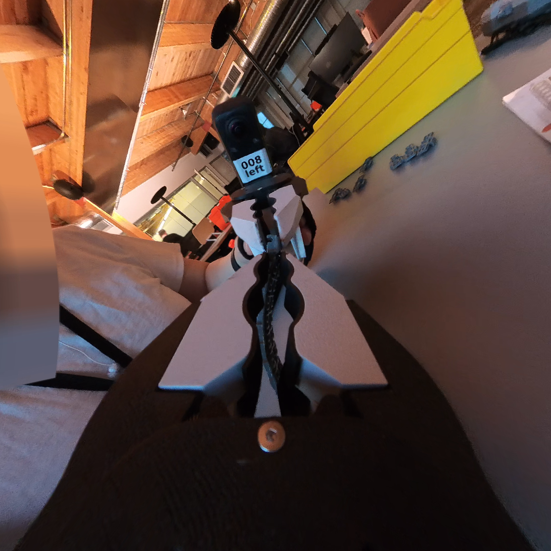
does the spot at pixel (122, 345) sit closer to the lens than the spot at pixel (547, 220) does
No.
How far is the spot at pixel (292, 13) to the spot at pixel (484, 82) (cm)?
672.7
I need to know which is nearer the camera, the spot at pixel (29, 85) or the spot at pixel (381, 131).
spot at pixel (381, 131)
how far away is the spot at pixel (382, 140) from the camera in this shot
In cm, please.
37.6
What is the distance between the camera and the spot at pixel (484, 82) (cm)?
27.2
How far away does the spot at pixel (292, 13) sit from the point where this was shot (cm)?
468.1
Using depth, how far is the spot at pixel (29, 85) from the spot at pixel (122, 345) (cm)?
431.9
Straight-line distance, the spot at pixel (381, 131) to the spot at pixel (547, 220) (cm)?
31.8
